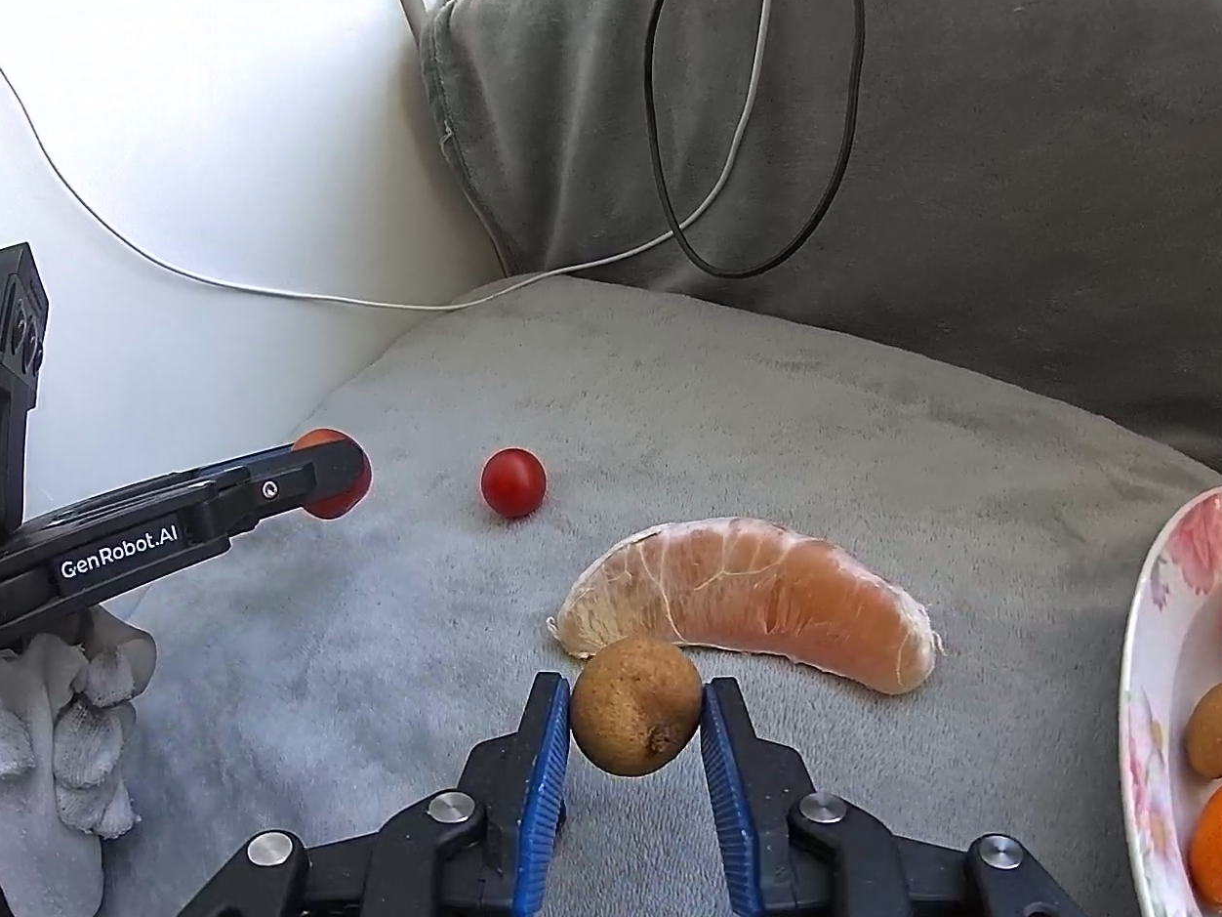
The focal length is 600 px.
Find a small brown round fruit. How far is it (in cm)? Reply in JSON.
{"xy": [636, 719], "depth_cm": 11.0}
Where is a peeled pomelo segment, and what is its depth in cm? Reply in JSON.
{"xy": [750, 603], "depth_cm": 16.6}
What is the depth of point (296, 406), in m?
0.318
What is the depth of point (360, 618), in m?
0.209
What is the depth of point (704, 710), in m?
0.113
